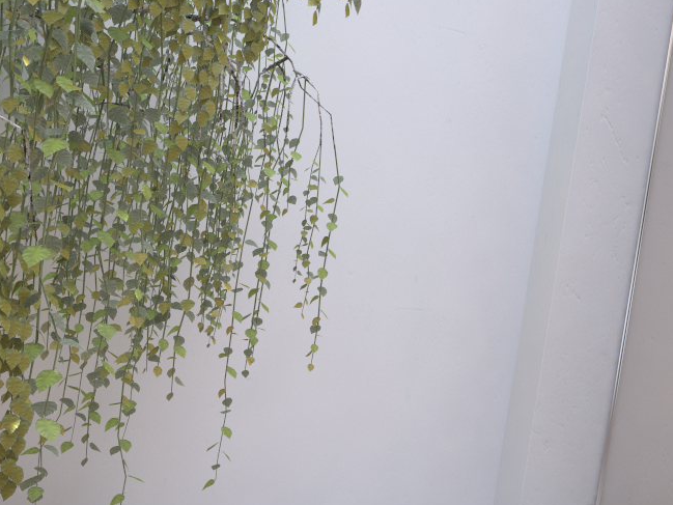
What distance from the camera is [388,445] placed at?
279 centimetres

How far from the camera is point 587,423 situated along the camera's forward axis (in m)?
2.77

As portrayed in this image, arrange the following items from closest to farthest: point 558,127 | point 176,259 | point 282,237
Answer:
point 176,259 → point 282,237 → point 558,127

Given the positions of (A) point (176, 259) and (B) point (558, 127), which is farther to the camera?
(B) point (558, 127)

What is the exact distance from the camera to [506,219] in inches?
114

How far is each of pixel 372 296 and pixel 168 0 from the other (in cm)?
138

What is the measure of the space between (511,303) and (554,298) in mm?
199

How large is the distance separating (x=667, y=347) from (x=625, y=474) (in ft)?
1.46

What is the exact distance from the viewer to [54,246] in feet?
5.07

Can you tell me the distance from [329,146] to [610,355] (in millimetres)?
1107

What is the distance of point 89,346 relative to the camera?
8.47 feet

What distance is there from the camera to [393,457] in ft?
9.17

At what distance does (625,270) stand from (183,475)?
147cm

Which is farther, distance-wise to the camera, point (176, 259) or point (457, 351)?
point (457, 351)

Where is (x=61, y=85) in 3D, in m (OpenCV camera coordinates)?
(-0.34, -0.21, 1.31)

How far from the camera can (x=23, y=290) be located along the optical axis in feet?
4.12

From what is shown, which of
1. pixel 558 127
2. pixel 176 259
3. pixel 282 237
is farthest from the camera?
pixel 558 127

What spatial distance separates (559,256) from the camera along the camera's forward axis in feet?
8.95

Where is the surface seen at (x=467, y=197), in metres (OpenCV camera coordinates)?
(0.40, -0.18, 2.85)

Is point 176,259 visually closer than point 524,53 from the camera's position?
Yes

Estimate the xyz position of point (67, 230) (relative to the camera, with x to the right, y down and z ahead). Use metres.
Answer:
(-0.52, -0.03, 2.01)

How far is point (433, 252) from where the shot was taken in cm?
282

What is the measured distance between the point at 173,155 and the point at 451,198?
4.66ft
